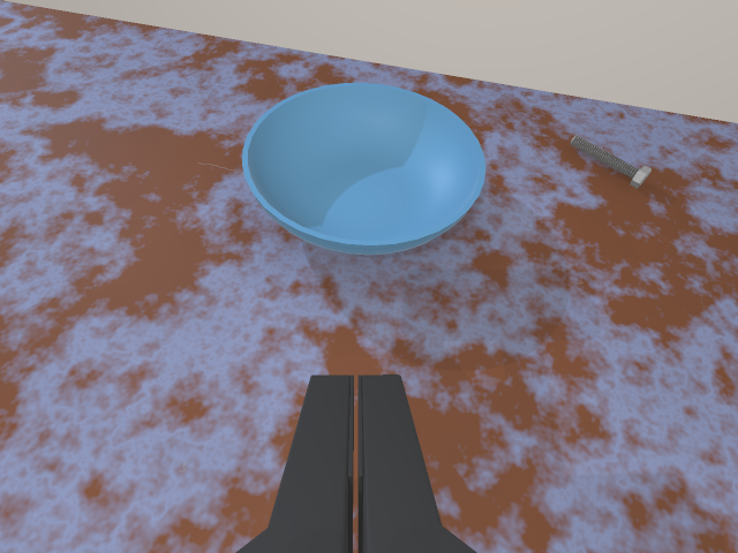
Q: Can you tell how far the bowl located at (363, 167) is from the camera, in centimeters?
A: 29.6 centimeters, roughly.
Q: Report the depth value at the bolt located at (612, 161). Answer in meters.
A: Maybe 0.307 meters.
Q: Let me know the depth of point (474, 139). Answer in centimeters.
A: The camera is 26.8 centimeters from point (474, 139).
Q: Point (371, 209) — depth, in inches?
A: Estimated at 10.8 inches.
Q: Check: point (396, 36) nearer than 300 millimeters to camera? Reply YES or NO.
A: NO.
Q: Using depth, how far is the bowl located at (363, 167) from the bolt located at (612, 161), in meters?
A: It's about 0.167 meters.
